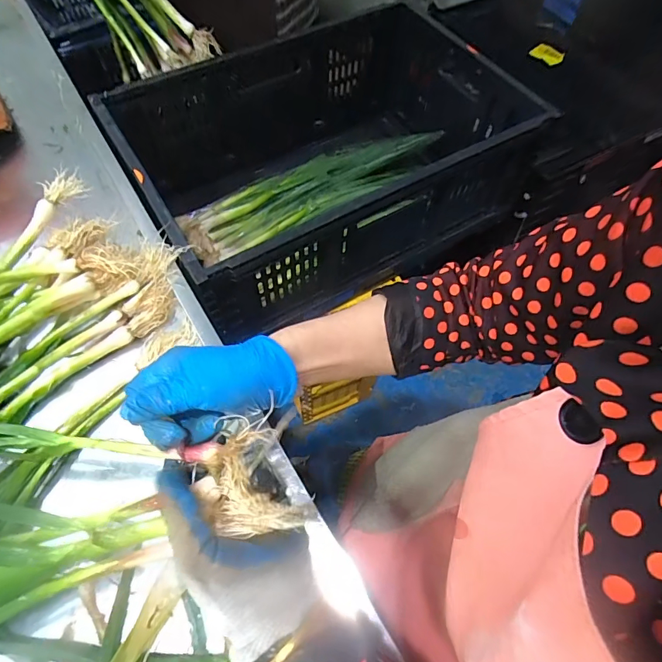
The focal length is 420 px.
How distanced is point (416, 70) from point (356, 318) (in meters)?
0.82

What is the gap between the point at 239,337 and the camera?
24.66 inches

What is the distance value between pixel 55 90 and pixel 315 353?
26.06 inches

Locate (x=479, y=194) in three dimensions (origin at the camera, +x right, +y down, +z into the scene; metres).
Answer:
(0.259, -0.240, 0.750)

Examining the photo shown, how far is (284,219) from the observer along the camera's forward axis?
0.74 m

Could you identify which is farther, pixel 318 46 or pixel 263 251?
pixel 318 46

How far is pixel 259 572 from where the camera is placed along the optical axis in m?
0.27

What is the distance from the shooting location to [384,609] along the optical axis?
0.44 m

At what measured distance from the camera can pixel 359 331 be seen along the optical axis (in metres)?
0.36

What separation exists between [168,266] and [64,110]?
1.217 feet

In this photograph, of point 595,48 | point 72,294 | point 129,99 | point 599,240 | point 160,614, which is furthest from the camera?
point 595,48

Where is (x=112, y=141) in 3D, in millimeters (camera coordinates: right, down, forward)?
(-310, -267, 595)

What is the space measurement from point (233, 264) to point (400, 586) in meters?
0.41

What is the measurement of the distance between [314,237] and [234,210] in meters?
0.27

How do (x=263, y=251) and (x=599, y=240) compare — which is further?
(x=263, y=251)

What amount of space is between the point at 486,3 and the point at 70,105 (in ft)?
3.56

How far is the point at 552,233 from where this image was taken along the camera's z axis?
1.006 ft

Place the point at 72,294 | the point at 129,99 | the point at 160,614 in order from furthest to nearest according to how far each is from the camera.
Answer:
the point at 129,99, the point at 72,294, the point at 160,614

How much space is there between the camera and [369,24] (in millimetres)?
787

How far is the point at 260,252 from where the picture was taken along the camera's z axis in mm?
506

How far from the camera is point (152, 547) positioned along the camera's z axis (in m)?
0.29

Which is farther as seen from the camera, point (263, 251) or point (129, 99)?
point (129, 99)

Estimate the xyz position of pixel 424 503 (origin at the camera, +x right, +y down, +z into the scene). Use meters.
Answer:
(0.113, 0.210, 0.499)
